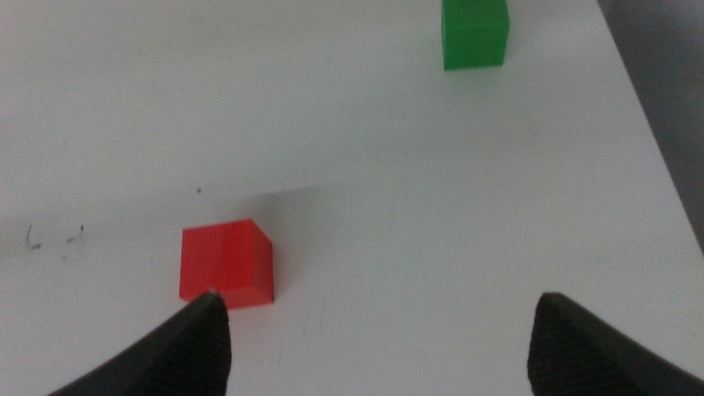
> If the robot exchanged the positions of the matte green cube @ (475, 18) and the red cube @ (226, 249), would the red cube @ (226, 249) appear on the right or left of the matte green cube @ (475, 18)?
Right
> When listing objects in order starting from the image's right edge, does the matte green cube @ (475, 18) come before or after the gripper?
Before
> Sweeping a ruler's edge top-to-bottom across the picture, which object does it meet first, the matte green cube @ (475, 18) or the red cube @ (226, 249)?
The matte green cube
